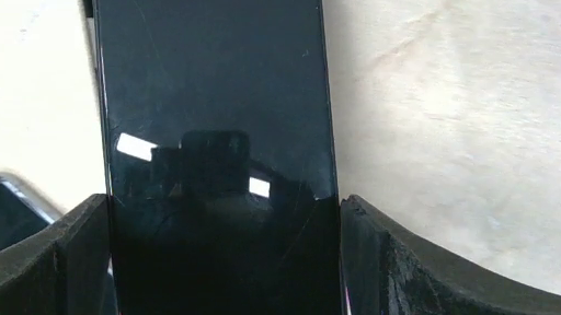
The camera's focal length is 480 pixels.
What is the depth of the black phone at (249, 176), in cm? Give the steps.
Physical size ≈ 6.9 cm
Edge pixels: (107, 188), (334, 170)
Size in pixels = √((334 − 107)² + (188 − 170)²) = 228 px
Depth = focal length × physical size ÷ size in pixels = 480 × 6.9 ÷ 228 = 14.5 cm
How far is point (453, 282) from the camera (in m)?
0.080
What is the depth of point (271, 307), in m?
0.144
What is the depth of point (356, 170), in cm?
18.4
